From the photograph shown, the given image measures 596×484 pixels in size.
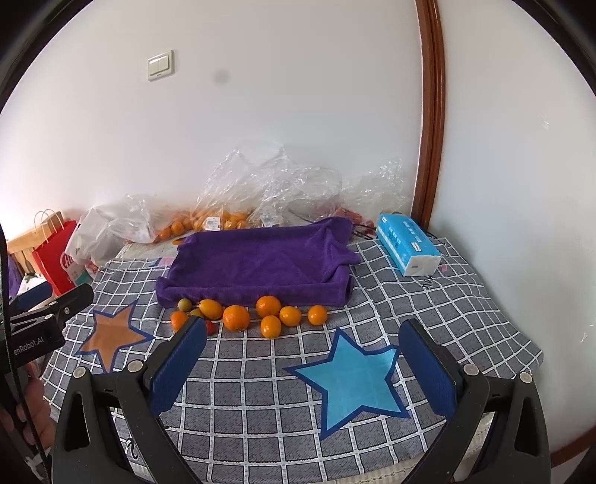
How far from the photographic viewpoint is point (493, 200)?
391 mm

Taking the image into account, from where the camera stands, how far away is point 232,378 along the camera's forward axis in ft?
0.867

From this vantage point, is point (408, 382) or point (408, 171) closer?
point (408, 382)

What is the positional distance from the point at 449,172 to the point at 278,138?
50.2 cm

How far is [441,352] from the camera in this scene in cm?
7.4

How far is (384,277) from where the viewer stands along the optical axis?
1.366 ft

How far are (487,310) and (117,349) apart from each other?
2.313 ft

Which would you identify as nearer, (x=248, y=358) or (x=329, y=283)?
(x=248, y=358)

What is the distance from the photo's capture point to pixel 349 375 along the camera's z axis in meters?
0.270

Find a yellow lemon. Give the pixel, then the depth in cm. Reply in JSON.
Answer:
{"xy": [210, 308], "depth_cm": 34.5}

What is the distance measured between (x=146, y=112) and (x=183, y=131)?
0.516ft

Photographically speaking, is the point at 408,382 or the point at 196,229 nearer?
the point at 408,382

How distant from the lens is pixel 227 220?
0.575 metres

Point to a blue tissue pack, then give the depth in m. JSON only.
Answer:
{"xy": [408, 244], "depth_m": 0.415}

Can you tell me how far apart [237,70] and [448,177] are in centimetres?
66.9

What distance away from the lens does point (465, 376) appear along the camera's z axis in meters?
0.058

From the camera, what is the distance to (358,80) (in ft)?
1.612

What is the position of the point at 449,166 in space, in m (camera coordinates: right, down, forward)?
(0.428, -0.254, 0.535)

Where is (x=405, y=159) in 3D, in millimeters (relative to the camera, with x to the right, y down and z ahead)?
(322, -296, 627)
